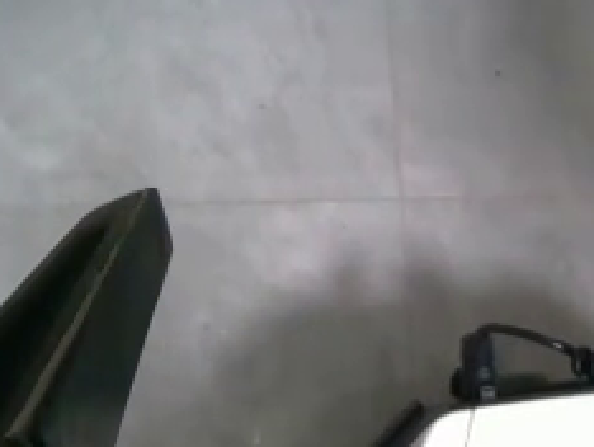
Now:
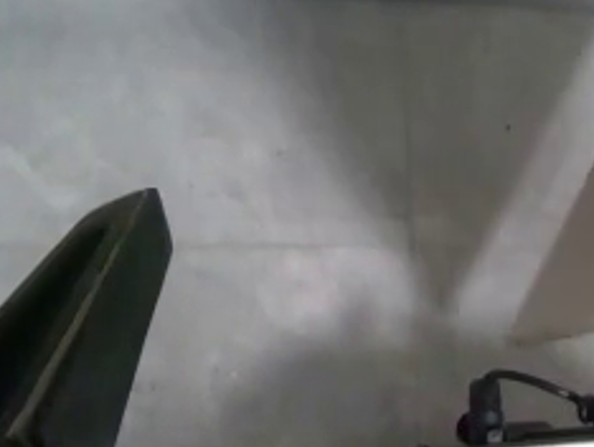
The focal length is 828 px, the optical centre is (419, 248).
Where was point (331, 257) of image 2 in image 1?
[320, 212]
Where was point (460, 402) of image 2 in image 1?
[453, 357]
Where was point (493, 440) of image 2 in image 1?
[486, 395]
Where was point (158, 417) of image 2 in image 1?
[151, 379]
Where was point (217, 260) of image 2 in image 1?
[203, 218]
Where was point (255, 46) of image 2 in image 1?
out of view
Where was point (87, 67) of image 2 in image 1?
[61, 22]
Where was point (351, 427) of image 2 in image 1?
[346, 383]
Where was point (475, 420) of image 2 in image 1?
[468, 375]
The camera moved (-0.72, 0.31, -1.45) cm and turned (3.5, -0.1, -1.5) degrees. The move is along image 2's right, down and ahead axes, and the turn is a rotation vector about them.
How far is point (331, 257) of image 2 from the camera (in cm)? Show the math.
Match in image 1: (320, 212)
Lens distortion: small
Corrected for the turn = (320, 212) rotated by (-3.5, 0.1, 1.5) degrees = (322, 260)
Disparity in x = 322 - 331 = -9 px, too small to triangulate
Depth ≈ 76.1 cm
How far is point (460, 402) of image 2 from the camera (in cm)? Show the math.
Match in image 1: (453, 357)
Lens distortion: small
Corrected for the turn = (453, 357) rotated by (-3.5, 0.1, 1.5) degrees = (451, 410)
Disparity in x = 451 - 460 = -9 px, too small to triangulate
Depth ≈ 78.5 cm
